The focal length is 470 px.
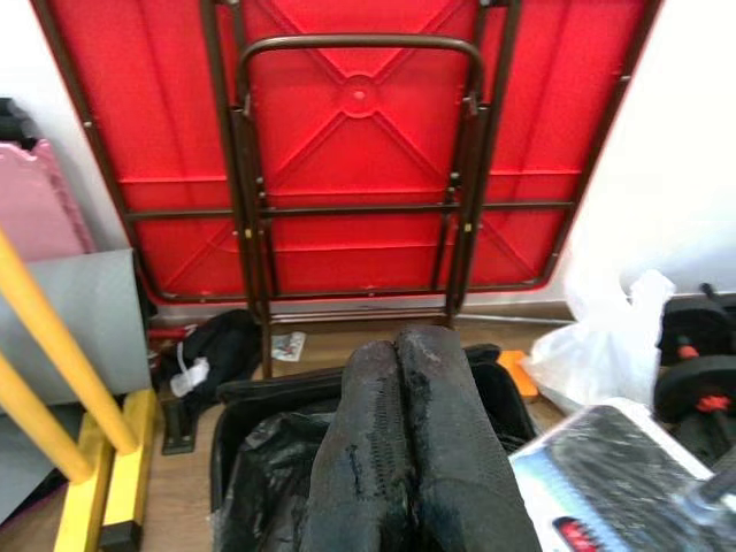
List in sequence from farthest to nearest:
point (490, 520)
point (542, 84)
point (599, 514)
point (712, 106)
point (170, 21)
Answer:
point (712, 106)
point (542, 84)
point (170, 21)
point (599, 514)
point (490, 520)

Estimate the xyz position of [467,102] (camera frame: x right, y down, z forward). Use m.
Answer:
(0.143, -0.272, 0.724)

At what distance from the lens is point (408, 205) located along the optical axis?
861 mm

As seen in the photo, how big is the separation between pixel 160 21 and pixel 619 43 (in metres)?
0.678

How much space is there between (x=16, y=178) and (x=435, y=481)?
932mm

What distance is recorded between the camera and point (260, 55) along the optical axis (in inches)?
26.01

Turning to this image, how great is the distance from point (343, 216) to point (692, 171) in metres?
0.745

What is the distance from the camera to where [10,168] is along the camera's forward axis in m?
0.740

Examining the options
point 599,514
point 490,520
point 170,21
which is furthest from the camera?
point 170,21

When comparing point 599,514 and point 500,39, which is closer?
point 599,514

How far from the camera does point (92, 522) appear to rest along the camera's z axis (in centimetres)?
80.3

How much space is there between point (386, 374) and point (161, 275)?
94.1 centimetres

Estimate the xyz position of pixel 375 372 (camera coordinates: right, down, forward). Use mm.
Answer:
(0, 17, 84)

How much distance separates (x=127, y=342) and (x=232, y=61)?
1.612 feet

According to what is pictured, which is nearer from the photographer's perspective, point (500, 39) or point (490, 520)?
point (490, 520)

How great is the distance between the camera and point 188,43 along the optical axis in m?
0.646

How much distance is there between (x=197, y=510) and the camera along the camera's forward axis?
34.22 inches

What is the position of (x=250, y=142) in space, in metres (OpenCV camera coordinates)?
(-0.193, -0.206, 0.708)

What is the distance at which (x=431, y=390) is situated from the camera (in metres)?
0.073

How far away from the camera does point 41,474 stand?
81.0 centimetres

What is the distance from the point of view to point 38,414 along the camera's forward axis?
720 millimetres

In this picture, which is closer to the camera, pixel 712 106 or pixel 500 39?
pixel 500 39

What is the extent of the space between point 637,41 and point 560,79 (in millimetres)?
119
